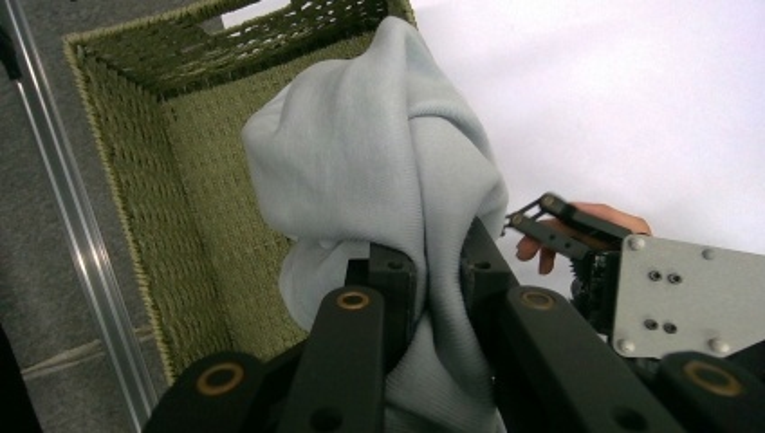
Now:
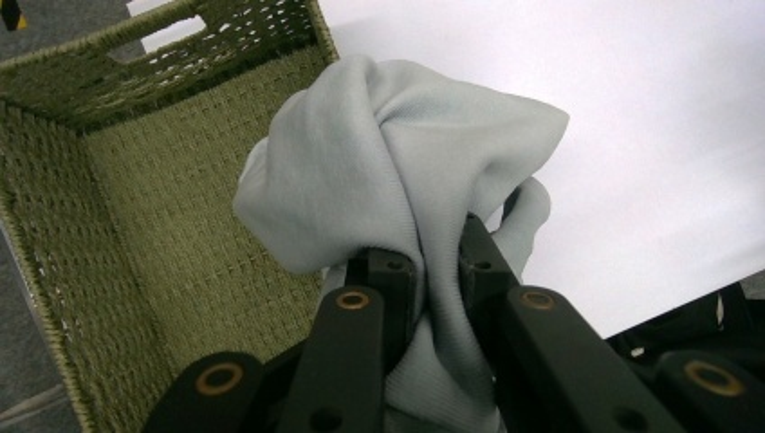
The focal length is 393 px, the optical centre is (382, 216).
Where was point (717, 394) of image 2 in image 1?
on the gripper
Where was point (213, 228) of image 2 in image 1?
hidden
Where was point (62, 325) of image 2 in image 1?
[148, 271]
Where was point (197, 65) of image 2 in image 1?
[275, 41]
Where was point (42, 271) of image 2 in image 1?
[134, 221]
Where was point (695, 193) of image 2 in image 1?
[748, 199]
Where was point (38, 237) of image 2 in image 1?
[131, 189]
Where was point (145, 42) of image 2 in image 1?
[223, 16]
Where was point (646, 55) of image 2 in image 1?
[711, 57]
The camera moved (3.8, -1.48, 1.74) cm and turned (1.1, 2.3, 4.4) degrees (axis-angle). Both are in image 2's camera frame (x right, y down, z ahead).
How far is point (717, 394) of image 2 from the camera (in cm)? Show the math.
Match in image 1: it moves with the camera, so can't triangulate
Estimated depth ≈ 5.4 cm
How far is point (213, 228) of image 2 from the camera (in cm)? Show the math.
Match in image 1: hidden, so can't triangulate
Estimated depth ≈ 38.2 cm
